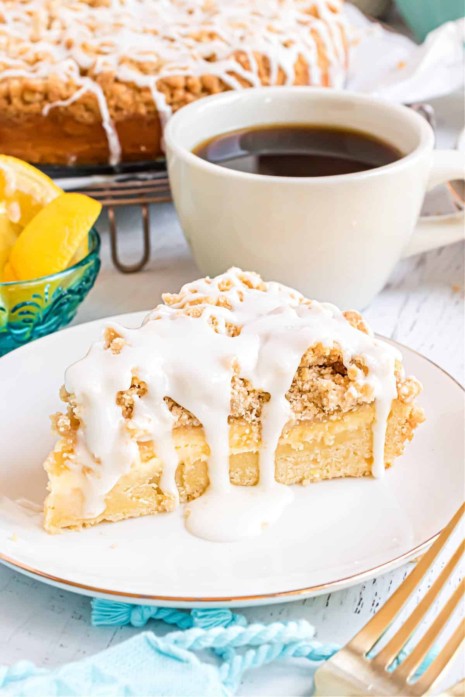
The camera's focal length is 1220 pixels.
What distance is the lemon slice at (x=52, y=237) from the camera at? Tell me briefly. 448 millimetres, roughly.
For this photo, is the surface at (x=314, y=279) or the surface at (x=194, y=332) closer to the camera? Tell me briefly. The surface at (x=194, y=332).
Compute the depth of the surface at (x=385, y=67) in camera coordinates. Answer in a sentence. Its depth is about 629 millimetres.
